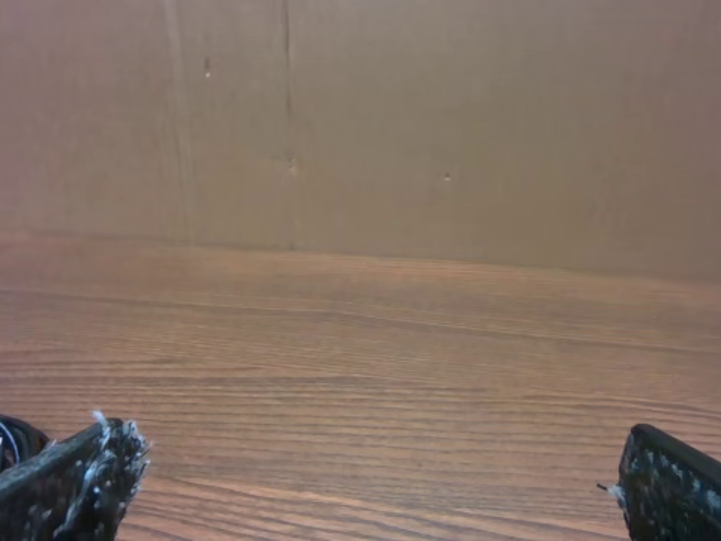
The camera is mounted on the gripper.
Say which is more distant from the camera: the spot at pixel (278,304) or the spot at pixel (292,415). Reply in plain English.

Depth comparison of the spot at pixel (278,304) and the spot at pixel (292,415): the farther is the spot at pixel (278,304).

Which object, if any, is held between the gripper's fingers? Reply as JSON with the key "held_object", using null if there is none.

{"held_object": null}

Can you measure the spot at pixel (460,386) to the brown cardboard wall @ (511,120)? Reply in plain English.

Taking depth into account, the spot at pixel (460,386) and the brown cardboard wall @ (511,120) are 32 centimeters apart.

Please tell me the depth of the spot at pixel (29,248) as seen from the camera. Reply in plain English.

As far as I can tell, the spot at pixel (29,248) is 66 centimeters from the camera.

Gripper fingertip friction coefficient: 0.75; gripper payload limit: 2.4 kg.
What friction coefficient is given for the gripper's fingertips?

0.75

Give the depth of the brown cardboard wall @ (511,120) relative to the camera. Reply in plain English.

The camera is separated from the brown cardboard wall @ (511,120) by 55 centimeters.

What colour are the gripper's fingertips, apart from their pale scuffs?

The fingertips are black.

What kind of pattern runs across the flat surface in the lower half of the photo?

It has a wood-grain pattern of roughly horizontal lines.

